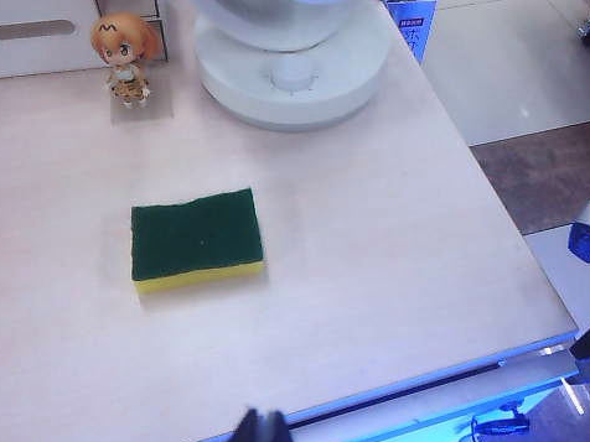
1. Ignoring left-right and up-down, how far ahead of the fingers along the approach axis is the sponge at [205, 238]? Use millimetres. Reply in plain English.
The remaining forward travel before the fingers are even with the sponge at [205, 238] is 316 mm.
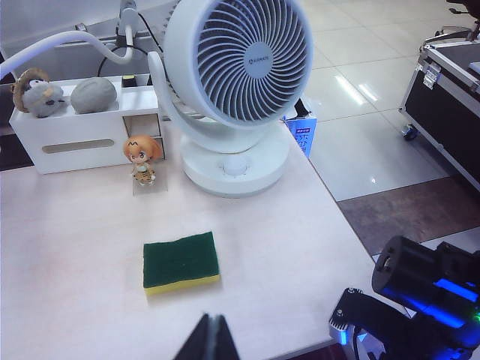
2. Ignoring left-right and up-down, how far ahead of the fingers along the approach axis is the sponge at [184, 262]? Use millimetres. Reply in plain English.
The remaining forward travel before the fingers are even with the sponge at [184, 262] is 299 mm.
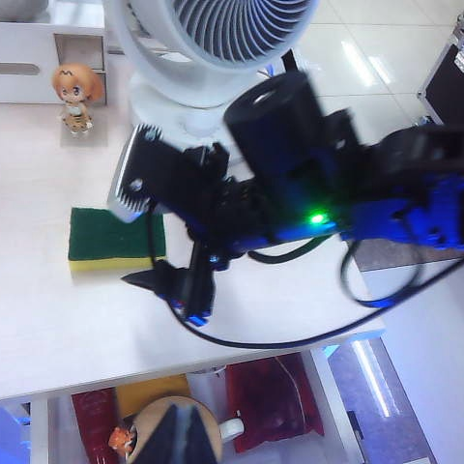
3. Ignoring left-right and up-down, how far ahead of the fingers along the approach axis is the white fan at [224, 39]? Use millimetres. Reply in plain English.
The remaining forward travel before the fingers are even with the white fan at [224, 39] is 437 mm.
